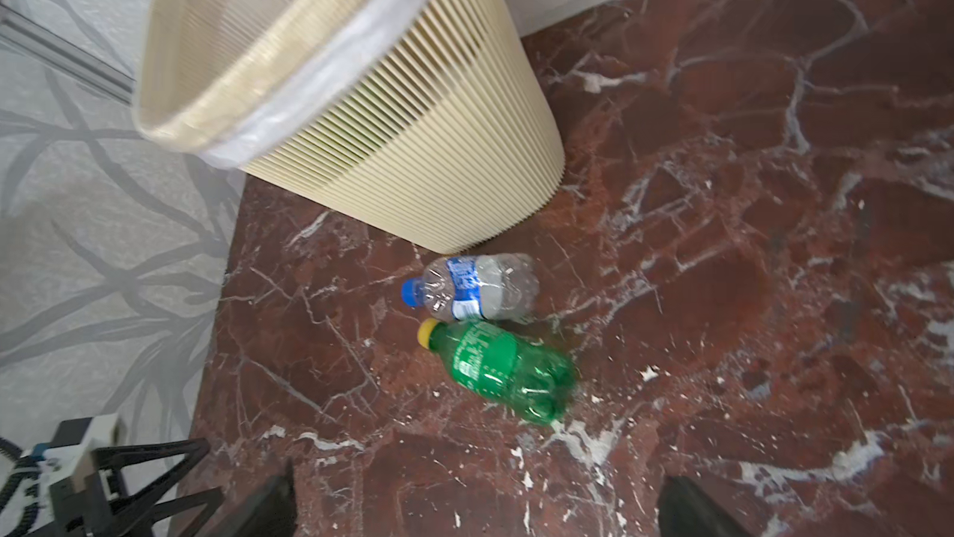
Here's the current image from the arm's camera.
After mirroring the image top-to-bottom, on which side of the gripper, right or left, would the yellow cap located at (428, 325) sit? -> left
A gripper heading camera-left to come level with the bottle located at (515, 372) halts here. Which error is this, stopped short or overshot? -> overshot
